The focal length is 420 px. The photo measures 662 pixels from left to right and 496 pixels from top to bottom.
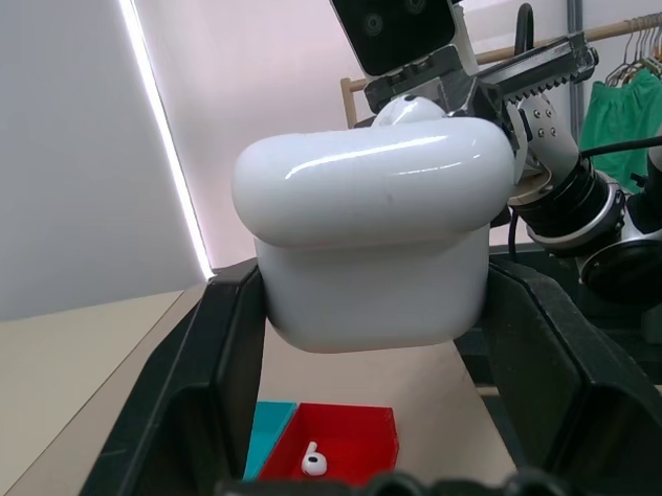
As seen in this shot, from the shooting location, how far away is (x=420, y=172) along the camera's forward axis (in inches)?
2.75

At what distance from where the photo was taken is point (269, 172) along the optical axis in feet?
0.235

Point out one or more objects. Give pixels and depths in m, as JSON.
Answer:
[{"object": "white case", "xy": [373, 243], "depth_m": 0.078}]

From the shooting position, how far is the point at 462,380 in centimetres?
34.3

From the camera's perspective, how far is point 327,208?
71 mm

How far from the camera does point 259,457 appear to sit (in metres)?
0.303

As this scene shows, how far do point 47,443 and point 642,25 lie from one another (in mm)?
1169

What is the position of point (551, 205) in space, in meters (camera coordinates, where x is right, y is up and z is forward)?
(0.146, 0.028, 0.270)

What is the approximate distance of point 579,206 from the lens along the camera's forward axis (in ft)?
0.881

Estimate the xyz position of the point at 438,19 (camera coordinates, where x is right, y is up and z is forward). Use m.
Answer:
(0.038, 0.082, 0.146)

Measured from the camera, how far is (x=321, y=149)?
7.3cm

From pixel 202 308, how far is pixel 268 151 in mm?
31

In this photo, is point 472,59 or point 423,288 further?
point 472,59

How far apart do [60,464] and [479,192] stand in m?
0.414

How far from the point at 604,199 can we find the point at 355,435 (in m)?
0.237

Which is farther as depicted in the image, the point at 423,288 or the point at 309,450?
the point at 309,450

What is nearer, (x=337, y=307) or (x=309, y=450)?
(x=337, y=307)

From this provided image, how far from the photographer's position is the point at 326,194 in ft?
0.231
